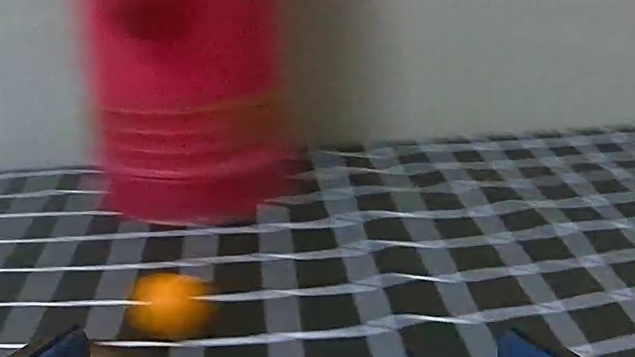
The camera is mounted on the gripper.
[request] What's the minimum gripper opening that fits around the round orange at (x=173, y=309)?
A. 6.9 cm
B. 3.9 cm
[reply] B
